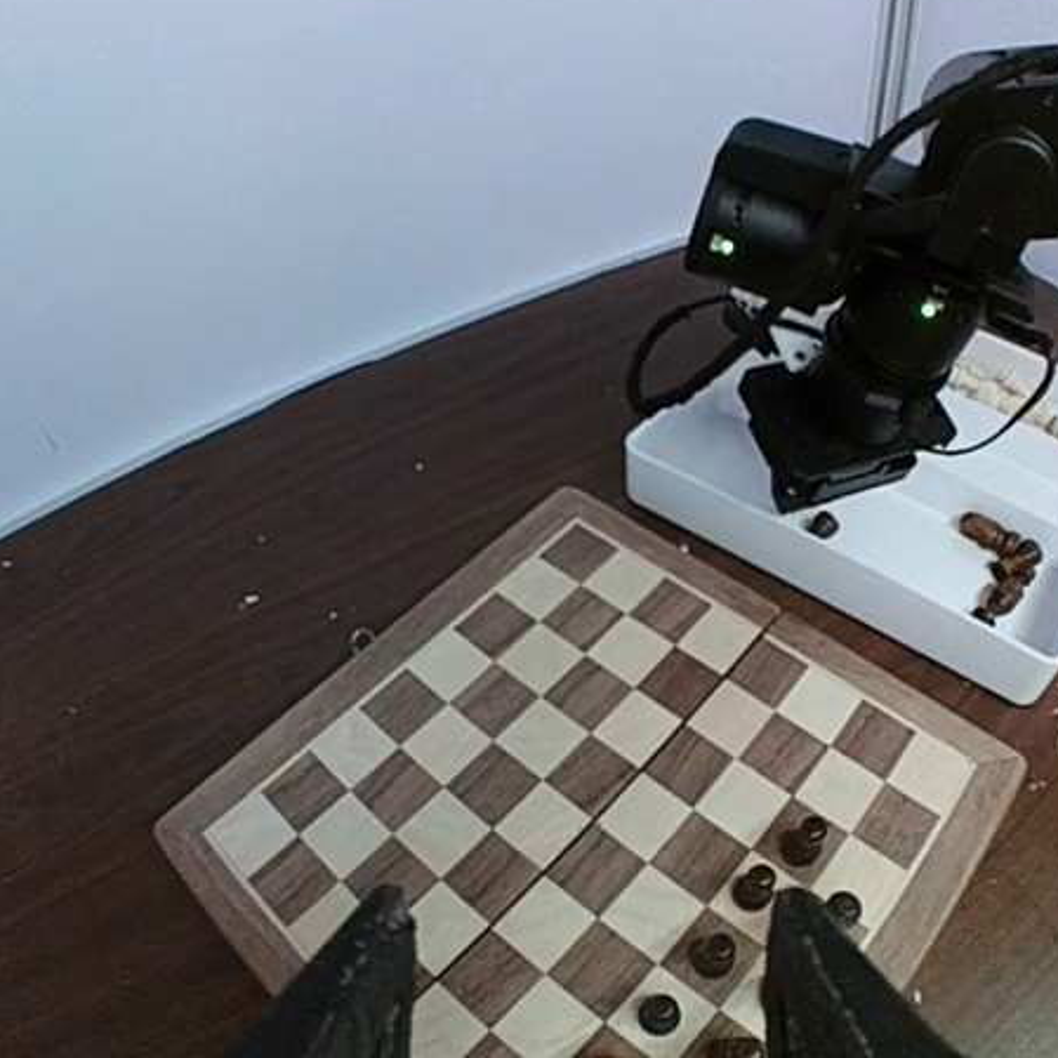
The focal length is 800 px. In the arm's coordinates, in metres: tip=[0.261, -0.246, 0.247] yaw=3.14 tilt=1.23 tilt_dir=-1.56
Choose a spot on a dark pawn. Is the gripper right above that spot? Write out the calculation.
Dark pawn: at (755, 887)
Going straight down, the gripper lands: below the image
Gap right in the image ≈ 0.053 m
Gap up in the image ≈ 0.067 m
Image right, in the arm's axes = (cos(yaw), sin(yaw)) = (cos(3.14), sin(3.14)) = (-1.000, 0.002)
Image up, in the arm's axes = (-sin(yaw), cos(yaw)) = (-0.002, -1.000)
Move = gap right · image right + gap up · image up = 0.053 · (-1.000, 0.002) + 0.067 · (-0.002, -1.000) = (-0.053, -0.067) m
Target = tip + move = (0.261, -0.246) + (-0.053, -0.067) = (0.208, -0.313) m
Distance to move = √((-0.053)² + (-0.067)²) = 0.085 m
Lined up (within 0.02 m)? 0.085 ≥ 0.02, so no
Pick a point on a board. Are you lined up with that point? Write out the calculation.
Board: at (597, 726)
Going straight down, the gripper lands: below the image
Gap right in the image ≈ -0.005 m
Gap up in the image ≈ 0.152 m
Image right, in the arm's axes = (cos(yaw), sin(yaw)) = (cos(3.14), sin(3.14)) = (-1.000, 0.002)
Image up, in the arm's axes = (-sin(yaw), cos(yaw)) = (-0.002, -1.000)
Move = gap right · image right + gap up · image up = -0.005 · (-1.000, 0.002) + 0.152 · (-0.002, -1.000) = (0.005, -0.152) m
Target = tip + move = (0.261, -0.246) + (0.005, -0.152) = (0.266, -0.398) m
Distance to move = √(0.005² + (-0.152)²) = 0.152 m
Lined up (within 0.02 m)? 0.152 ≥ 0.02, so no
